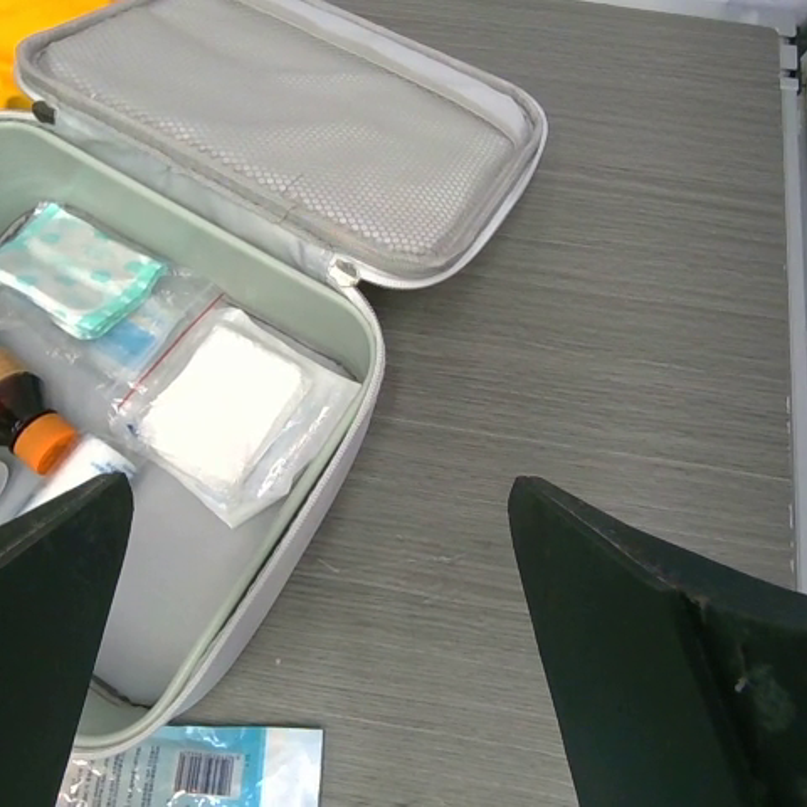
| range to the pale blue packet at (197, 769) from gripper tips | 22 cm. |
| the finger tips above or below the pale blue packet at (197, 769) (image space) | Above. |
